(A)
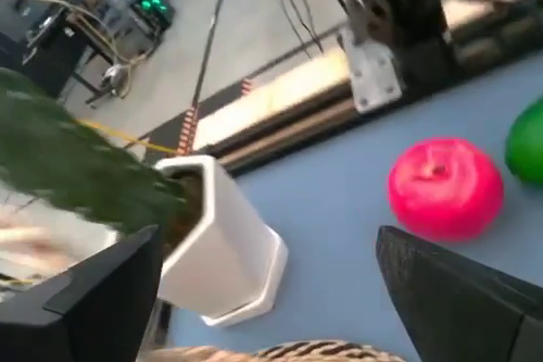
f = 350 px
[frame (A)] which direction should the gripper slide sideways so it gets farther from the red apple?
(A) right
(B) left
(B)
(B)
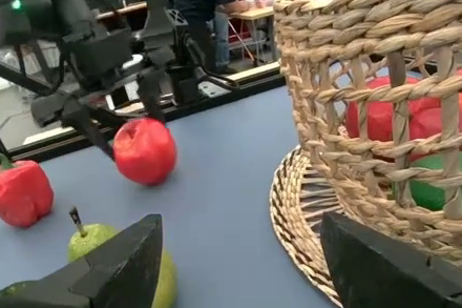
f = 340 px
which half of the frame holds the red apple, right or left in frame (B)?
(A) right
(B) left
(B)
